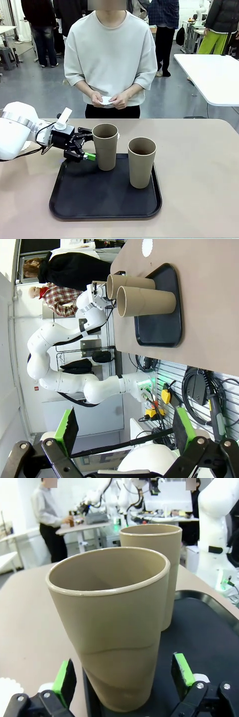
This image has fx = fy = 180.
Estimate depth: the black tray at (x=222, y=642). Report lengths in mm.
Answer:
About 246 mm.
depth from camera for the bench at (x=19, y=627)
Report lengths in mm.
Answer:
About 335 mm.
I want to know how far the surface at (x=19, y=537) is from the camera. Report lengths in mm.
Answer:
About 3062 mm.
